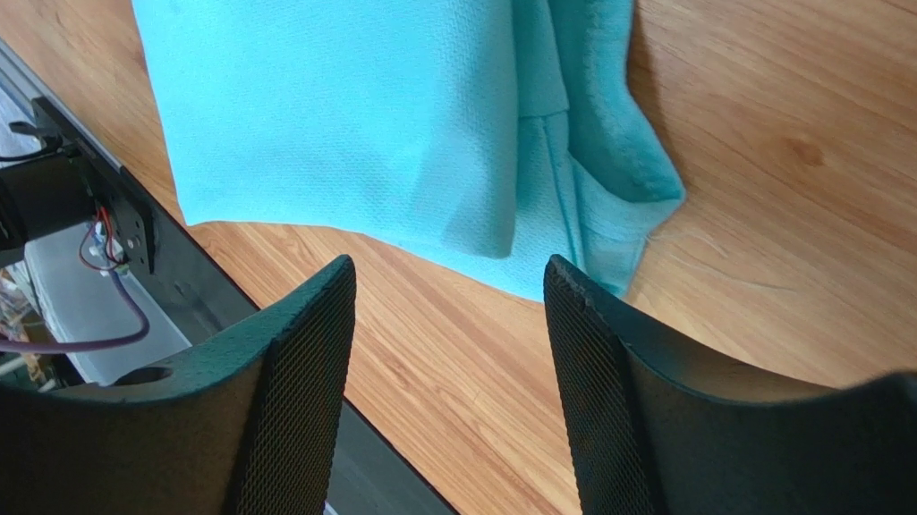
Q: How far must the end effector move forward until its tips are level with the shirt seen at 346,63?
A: 5.8 cm
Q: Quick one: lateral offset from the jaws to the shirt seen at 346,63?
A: Left: 3.2 cm
